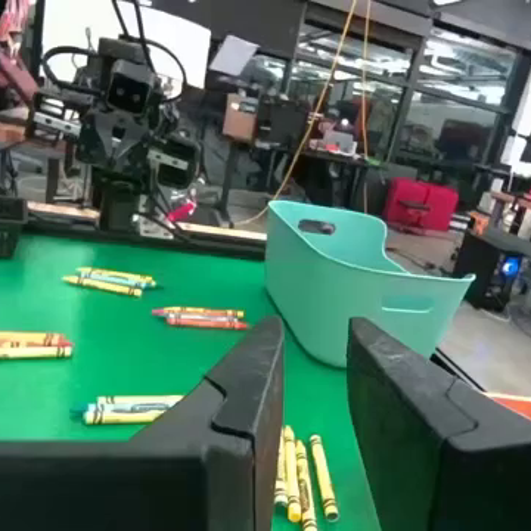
1. Depth check: is the teal bin at (335,280) closer to or farther from the camera than the yellow crayon at (329,503) is? Answer closer or farther. Answer in JSON.
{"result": "farther"}
2. To line up with the yellow crayon at (329,503), should the gripper slide right or left? Answer in JSON.
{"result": "right"}
3. To be placed on the yellow-gold crayon at (306,474), does the teal bin at (335,280) have to go down or up in the frame? Answer in JSON.
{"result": "down"}
4. Which direction on screen, down or up, brings the yellow crayon at (329,503) to the teal bin at (335,280)? Answer in JSON.
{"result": "up"}
